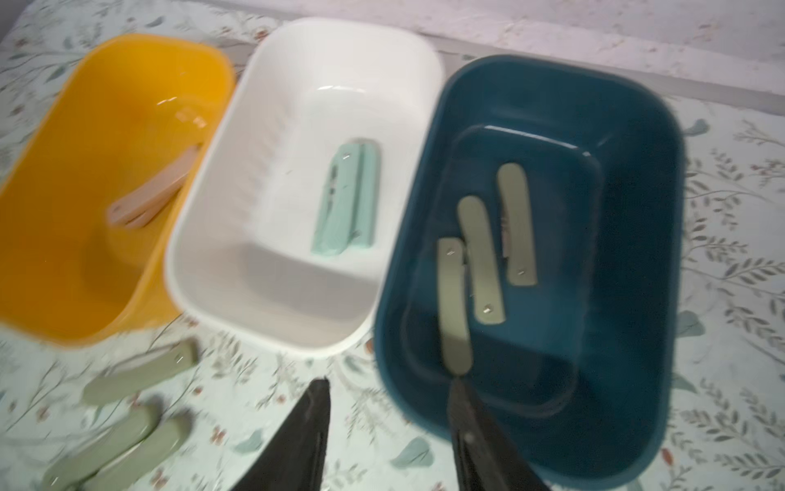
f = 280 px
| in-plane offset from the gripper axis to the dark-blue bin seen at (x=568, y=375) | right: 14 cm, down: 9 cm |
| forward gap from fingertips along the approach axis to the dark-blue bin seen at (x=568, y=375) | 8 cm |
